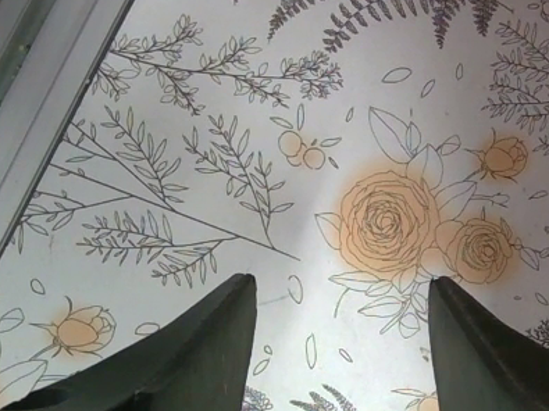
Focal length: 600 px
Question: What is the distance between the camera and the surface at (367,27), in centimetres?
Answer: The surface at (367,27) sits about 22.5 cm away.

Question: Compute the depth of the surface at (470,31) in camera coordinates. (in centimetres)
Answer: 23.0 cm from the camera.

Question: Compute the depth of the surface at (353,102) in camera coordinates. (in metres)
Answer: Roughly 0.226 m.

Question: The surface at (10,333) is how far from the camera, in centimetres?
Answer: About 21.5 cm.

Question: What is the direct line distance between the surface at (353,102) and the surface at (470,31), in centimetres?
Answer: Just about 5.6 cm.

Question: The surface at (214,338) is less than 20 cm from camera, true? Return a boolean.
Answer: true

